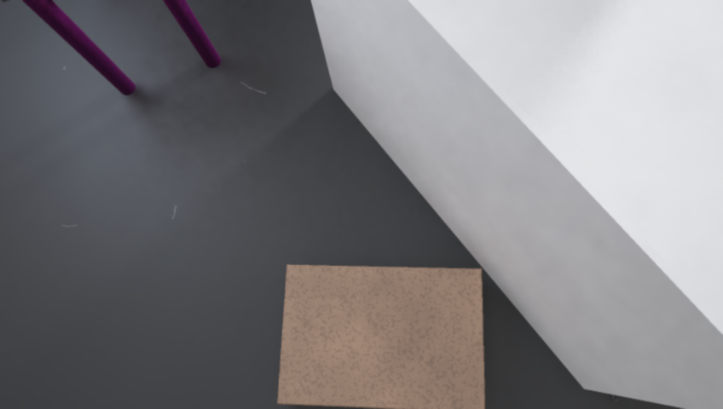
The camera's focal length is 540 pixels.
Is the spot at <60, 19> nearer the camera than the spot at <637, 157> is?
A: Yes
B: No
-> B
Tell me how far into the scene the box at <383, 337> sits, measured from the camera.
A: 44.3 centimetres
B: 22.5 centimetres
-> A
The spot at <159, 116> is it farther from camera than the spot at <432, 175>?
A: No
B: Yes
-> B
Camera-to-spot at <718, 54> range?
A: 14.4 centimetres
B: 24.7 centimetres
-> B
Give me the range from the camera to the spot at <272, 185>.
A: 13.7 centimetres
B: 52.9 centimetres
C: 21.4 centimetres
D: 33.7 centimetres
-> B
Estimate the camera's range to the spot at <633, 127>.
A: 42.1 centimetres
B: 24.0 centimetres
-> B
